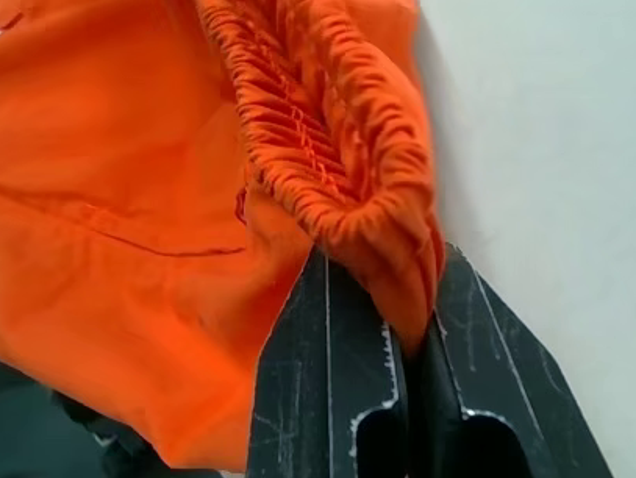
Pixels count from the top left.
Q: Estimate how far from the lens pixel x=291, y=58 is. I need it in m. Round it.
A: 0.08 meters
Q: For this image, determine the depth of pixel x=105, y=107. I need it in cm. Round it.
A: 22 centimeters
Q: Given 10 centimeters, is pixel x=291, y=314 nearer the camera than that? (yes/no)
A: Yes
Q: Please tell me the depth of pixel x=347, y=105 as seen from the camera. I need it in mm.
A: 74 millimeters
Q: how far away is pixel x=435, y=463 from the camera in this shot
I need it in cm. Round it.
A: 6 centimeters
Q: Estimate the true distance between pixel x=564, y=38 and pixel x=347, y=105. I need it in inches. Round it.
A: 8 inches
